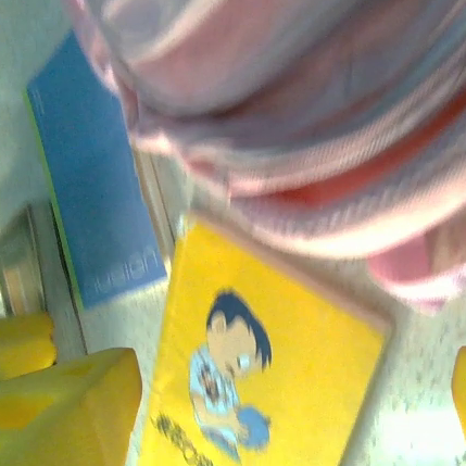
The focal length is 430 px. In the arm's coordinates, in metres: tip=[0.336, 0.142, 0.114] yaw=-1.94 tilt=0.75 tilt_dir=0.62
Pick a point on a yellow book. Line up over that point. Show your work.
Yellow book: at (269, 354)
Spot straight below the gripper: (436, 288)
Offset right in the image ≈ -0.089 m
Offset up in the image ≈ -0.050 m
Image right, in the arm's axes = (cos(yaw), sin(yaw)) = (cos(-1.94), sin(-1.94)) = (-0.361, -0.933)
Image up, in the arm's axes = (-sin(yaw), cos(yaw)) = (0.933, -0.361)
Move = offset right × image right + offset up × image up = -0.089 × (-0.361, -0.933) + (-0.050) × (0.933, -0.361) = (-0.015, 0.101) m
Goal = tip + move = (0.336, 0.142) + (-0.015, 0.101) = (0.321, 0.243) m
Distance to move = √((-0.015)² + 0.101²) = 0.102 m
Already lined up (within 0.02 m)? 0.102 ≥ 0.02, so no
